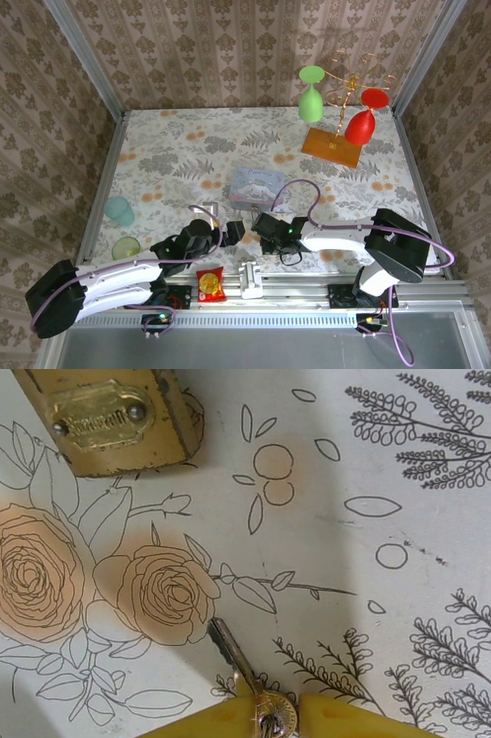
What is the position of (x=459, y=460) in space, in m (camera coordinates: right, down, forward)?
(0.042, -0.018, 0.073)

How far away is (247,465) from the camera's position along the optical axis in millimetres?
86

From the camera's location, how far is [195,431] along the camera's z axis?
0.275ft

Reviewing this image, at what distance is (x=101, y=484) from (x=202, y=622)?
0.139 feet

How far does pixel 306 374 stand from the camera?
0.079 m

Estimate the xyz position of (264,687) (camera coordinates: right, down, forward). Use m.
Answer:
(0.005, 0.033, 0.093)

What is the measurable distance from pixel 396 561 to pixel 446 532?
0.011 m

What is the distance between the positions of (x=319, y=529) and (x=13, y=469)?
0.082 m

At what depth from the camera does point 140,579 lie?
0.325 feet

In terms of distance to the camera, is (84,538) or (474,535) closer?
(474,535)

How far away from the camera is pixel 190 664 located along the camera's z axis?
9.8 centimetres

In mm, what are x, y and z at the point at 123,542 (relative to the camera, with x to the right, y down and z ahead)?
(-30, -3, 99)

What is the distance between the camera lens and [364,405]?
77 millimetres

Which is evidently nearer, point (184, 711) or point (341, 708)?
point (341, 708)

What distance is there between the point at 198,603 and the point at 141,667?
0.084 feet

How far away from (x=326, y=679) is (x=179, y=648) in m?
0.038

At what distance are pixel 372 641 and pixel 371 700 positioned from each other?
1.4cm

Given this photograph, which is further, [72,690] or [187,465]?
[72,690]

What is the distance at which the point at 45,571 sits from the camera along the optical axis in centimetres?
10.8

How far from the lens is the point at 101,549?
101 mm

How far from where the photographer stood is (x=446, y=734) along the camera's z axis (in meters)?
0.081
